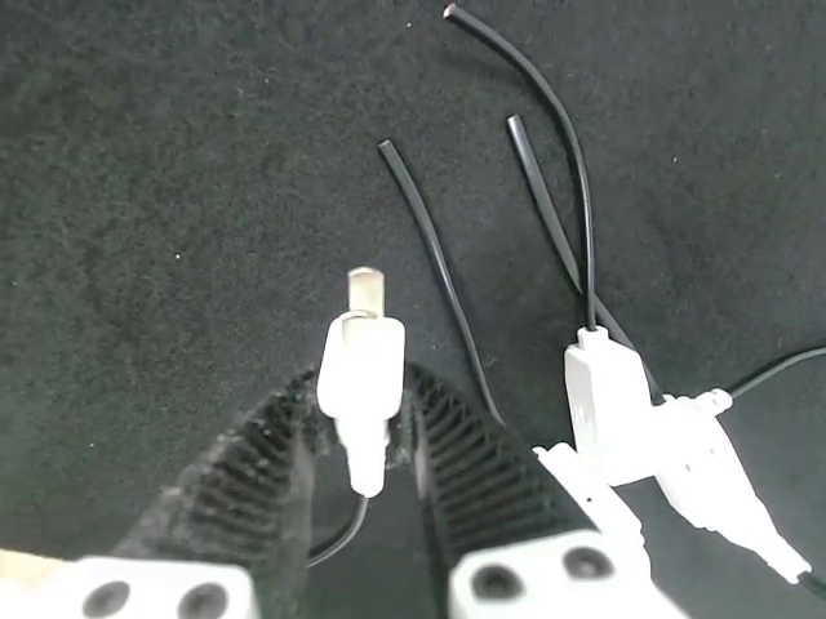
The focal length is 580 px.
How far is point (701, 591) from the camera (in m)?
0.272
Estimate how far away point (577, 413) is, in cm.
22.1
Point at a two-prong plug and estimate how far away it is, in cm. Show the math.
Pixel: (360, 359)
Endpoints: (319, 374), (401, 389)
Span in the image = sqrt((401 - 319)**2 + (389 - 374)**2) = 83 px
Actual span ~ 1.8 cm
Depth = focal length * actual span / span in the image = 580 * 1.8 / 83 = 12.6 cm
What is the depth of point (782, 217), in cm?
22.6
